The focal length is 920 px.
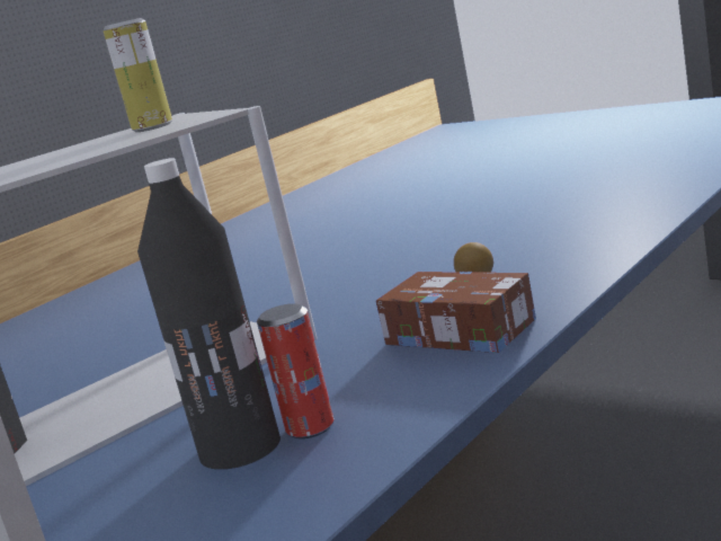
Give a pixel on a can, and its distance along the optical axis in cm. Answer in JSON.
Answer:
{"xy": [295, 370], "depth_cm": 93.1}

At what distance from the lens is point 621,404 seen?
111.74 inches

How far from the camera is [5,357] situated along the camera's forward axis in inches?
57.04

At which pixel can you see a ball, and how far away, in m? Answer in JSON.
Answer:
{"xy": [473, 258], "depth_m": 1.277}

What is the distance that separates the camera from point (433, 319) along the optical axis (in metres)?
1.098

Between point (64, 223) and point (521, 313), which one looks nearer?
point (521, 313)

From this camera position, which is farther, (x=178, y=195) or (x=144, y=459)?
(x=144, y=459)

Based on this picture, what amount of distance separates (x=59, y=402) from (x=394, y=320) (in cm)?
45.1

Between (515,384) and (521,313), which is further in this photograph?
(521,313)

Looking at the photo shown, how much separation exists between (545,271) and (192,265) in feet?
1.949

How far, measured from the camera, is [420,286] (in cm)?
115.1

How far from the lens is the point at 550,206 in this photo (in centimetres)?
159.9

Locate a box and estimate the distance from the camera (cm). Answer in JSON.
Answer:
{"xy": [457, 310], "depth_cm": 107.2}

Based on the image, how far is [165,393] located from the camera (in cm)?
114.2

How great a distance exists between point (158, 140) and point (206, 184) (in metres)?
0.962

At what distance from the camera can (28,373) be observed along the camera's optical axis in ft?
4.430

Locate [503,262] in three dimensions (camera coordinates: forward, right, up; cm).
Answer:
(136.9, 21.1, 1.3)

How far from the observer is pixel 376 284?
4.582 ft

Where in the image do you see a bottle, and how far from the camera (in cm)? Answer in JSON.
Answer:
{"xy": [205, 325], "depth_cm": 88.5}

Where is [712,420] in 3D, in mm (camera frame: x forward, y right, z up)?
(2634, 997, -426)

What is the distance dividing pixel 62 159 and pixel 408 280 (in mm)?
448
